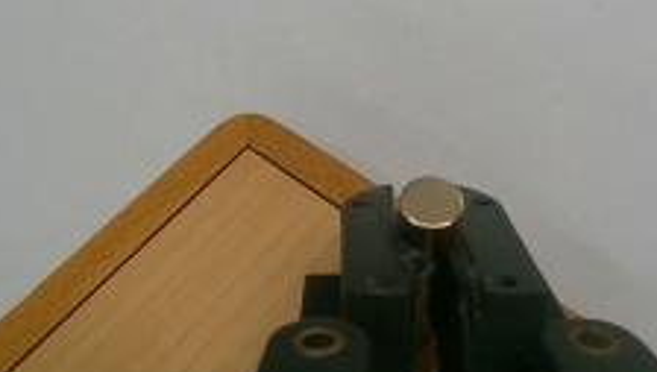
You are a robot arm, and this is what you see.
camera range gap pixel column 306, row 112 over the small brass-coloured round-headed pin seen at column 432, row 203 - 0.073 meters
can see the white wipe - False
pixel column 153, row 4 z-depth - 0.189 meters
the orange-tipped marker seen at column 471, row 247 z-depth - No orange-tipped marker in this image
